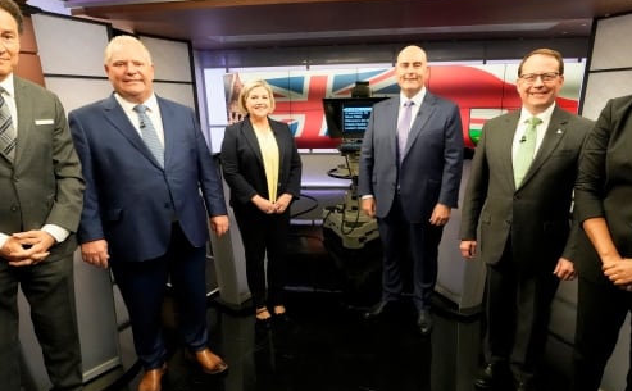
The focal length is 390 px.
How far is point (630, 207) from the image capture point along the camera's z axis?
47.1 inches

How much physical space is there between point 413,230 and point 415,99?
82 cm

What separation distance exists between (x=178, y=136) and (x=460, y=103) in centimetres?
602

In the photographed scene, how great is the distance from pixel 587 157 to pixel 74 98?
4859mm

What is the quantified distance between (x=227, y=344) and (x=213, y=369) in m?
0.30

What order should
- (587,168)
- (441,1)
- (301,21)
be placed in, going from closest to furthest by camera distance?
(587,168), (441,1), (301,21)

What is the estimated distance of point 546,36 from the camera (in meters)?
6.34

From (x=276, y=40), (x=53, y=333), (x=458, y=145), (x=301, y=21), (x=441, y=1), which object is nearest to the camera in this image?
(x=53, y=333)

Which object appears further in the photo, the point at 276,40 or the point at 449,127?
the point at 276,40

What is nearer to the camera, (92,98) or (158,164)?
(158,164)

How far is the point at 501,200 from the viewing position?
5.91 feet

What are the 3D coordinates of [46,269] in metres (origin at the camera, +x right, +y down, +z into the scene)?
(-1.07, 0.31, 1.58)

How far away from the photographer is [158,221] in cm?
187

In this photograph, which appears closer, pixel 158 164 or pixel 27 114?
pixel 27 114

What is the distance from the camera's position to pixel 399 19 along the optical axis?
497 cm

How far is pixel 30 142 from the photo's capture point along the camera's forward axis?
1524 millimetres

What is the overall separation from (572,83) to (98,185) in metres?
7.09

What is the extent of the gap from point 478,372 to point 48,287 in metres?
2.14

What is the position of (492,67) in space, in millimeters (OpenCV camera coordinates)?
(3006, -2118, 6597)

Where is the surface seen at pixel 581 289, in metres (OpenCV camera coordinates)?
(1.03, 0.37, 1.42)

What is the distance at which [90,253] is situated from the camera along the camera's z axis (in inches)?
70.1

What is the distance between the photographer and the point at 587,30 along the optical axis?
5.72 meters

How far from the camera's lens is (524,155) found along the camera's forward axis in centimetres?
177
